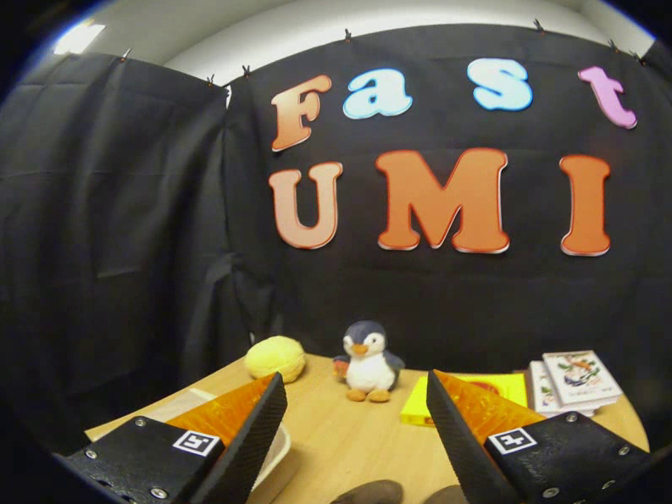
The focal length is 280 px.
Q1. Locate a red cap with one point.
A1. I don't see a red cap.

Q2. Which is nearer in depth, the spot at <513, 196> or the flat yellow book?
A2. It looks like the flat yellow book is nearer.

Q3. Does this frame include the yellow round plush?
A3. yes

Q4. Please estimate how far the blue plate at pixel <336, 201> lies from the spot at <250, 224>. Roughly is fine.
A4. I can't see the blue plate here.

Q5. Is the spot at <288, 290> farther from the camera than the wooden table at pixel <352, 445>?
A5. yes

